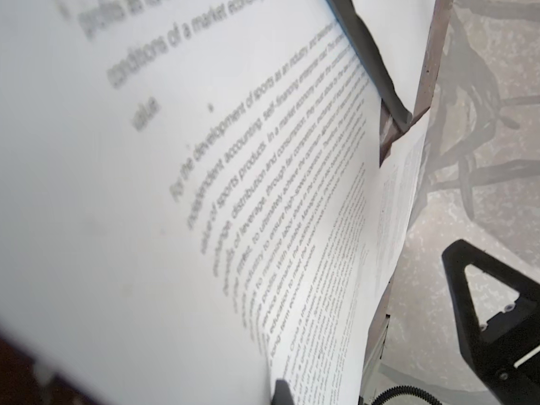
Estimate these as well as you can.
**Question:** So how far away from us is the surface at (279, 395) in this picture? [centimeters]
**Answer:** 8.2 cm

**Question:** I need to know: is the surface at (261, 109) nearer the camera than the surface at (441, 241) is?
**Answer:** Yes

**Question:** depth check: the surface at (449, 8) beyond the surface at (170, 152)?
**Answer:** Yes

**Question:** Note to self: check how much farther the surface at (459, 144) is from the camera than the surface at (356, 51). [centimeters]
**Answer:** 36.4 cm

**Question:** What's the as-the-crow-flies distance from the surface at (356, 51) to the surface at (441, 241)? [centimeters]
**Answer:** 47.1 cm

**Question:** Compute the norm of the vector from the surface at (449, 8) to the surface at (459, 144). [centimeters]
**Answer:** 18.4 cm

